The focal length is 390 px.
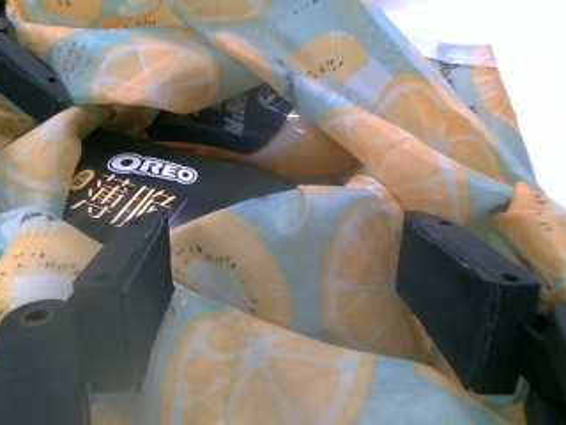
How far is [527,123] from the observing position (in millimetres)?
234

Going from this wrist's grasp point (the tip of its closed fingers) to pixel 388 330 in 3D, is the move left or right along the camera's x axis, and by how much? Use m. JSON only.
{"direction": "right", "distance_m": 0.027}

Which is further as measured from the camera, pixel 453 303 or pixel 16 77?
pixel 16 77

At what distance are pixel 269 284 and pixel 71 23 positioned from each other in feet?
0.48

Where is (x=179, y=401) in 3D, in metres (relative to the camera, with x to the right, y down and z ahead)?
(-0.021, 0.037, 0.075)

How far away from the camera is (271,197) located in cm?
10.2

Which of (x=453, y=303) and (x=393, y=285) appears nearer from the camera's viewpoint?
(x=453, y=303)

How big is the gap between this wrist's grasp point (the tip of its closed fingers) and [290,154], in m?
0.06

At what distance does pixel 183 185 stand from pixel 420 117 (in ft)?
0.27

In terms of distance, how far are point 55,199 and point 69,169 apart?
0.046 feet

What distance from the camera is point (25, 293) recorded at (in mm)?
82

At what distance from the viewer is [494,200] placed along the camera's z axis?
96 mm

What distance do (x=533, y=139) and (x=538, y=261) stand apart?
170 mm

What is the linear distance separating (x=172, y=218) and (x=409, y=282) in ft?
0.23

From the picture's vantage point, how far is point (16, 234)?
0.09 metres

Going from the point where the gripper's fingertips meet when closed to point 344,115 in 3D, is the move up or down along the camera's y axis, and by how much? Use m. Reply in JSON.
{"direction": "up", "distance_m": 0.034}

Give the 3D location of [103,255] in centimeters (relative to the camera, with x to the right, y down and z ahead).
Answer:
(-3.6, 0.9, 7.4)

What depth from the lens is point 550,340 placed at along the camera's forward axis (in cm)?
6.4

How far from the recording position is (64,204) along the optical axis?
0.14m

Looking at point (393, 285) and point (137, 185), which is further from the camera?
point (137, 185)

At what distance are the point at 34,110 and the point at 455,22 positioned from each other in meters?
0.30

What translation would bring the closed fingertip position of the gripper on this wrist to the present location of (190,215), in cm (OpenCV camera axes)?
(-2.9, -0.6, 0.8)

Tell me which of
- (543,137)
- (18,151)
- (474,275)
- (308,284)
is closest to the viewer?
(474,275)

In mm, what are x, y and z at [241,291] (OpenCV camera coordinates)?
(-11, 20, 97)

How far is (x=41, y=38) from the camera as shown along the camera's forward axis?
145 millimetres

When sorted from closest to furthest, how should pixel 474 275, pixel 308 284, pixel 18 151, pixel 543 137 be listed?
pixel 474 275 < pixel 308 284 < pixel 18 151 < pixel 543 137

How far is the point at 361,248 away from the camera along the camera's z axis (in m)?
0.10
